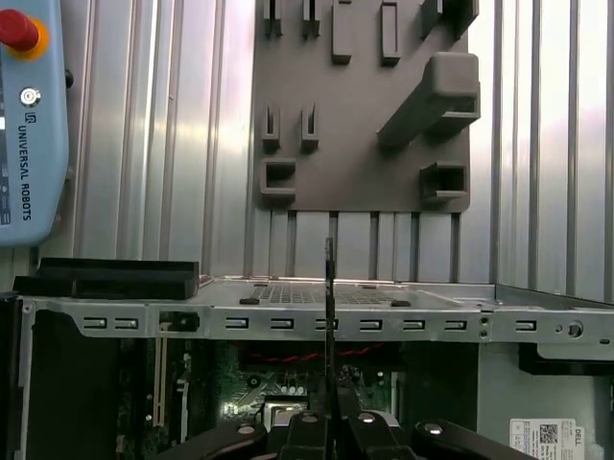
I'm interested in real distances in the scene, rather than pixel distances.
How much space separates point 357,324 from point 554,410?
126mm

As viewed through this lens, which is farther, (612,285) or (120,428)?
(612,285)

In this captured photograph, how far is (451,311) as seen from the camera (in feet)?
0.63

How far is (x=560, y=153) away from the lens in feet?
1.24

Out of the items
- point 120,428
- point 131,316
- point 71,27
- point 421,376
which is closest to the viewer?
point 131,316

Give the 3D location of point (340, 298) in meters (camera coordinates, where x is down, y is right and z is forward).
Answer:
(0.040, 0.022, 0.240)

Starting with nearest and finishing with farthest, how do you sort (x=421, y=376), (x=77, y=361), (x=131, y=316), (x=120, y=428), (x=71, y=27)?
1. (x=131, y=316)
2. (x=77, y=361)
3. (x=421, y=376)
4. (x=120, y=428)
5. (x=71, y=27)

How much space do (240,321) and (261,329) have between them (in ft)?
0.04

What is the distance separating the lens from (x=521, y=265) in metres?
0.37

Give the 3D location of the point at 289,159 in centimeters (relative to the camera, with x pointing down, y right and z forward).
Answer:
(-6.3, -1.4, 31.8)

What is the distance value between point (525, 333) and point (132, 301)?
7.99 inches

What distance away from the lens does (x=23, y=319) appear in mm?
187

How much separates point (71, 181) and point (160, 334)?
241 mm

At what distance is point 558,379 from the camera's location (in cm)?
20.9

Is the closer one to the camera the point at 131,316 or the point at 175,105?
the point at 131,316

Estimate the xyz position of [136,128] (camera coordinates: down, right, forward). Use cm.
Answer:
(-10.1, -16.0, 35.7)

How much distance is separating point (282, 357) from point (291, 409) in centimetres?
16.2

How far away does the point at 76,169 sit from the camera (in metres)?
0.35

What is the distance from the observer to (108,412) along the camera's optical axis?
0.32 m

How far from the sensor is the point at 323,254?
1.185ft

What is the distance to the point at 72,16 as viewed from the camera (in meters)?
0.36

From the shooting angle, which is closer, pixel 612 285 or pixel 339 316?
pixel 339 316

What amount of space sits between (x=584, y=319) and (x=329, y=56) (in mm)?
298
